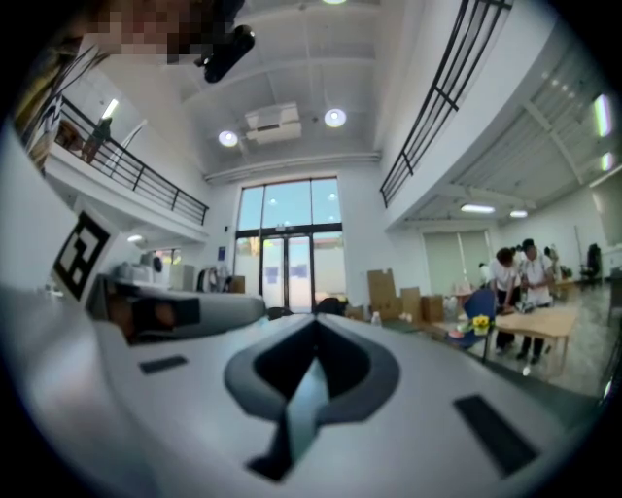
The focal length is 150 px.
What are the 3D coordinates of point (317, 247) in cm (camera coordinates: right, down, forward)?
(7.2, 9.6, 436.2)

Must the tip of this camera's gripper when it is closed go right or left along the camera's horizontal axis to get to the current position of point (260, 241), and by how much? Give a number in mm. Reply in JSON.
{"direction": "left", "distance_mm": 1731}

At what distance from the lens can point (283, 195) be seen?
15.979 feet

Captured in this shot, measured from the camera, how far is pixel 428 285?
11.420 feet

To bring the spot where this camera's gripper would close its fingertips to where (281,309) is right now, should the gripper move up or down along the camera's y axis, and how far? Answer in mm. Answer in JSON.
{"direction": "down", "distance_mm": 1090}

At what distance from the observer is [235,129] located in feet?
12.344

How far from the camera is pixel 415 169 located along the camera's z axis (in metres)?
2.414

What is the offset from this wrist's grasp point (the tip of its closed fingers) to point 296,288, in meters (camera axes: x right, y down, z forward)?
(-0.521, 1.237, 4.032)

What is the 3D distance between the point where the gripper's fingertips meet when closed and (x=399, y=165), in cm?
393.2

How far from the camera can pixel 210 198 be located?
481.1cm

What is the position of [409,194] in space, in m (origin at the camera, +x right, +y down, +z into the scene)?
(1.861, -0.989, 2.490)

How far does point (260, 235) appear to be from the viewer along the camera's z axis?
4.542 meters

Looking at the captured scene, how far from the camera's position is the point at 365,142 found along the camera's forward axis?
14.523 ft

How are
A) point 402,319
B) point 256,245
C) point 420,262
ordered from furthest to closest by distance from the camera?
point 256,245, point 420,262, point 402,319

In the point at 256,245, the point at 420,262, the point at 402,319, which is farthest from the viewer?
the point at 256,245

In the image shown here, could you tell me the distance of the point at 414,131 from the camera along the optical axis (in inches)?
81.57

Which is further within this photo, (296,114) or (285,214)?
(285,214)

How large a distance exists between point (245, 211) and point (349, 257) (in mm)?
3881

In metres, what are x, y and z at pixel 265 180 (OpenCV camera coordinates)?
(-1.747, -2.274, 4.792)

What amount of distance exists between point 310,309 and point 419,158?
14.654ft

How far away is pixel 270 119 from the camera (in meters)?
2.973

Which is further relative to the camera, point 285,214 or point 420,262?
point 285,214

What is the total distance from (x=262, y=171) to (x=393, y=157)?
4.237 m

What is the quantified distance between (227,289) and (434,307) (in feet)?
18.316

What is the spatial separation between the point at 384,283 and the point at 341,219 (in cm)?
217.0

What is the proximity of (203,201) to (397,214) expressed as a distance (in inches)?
247.19

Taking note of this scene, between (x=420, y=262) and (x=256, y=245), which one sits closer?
(x=420, y=262)
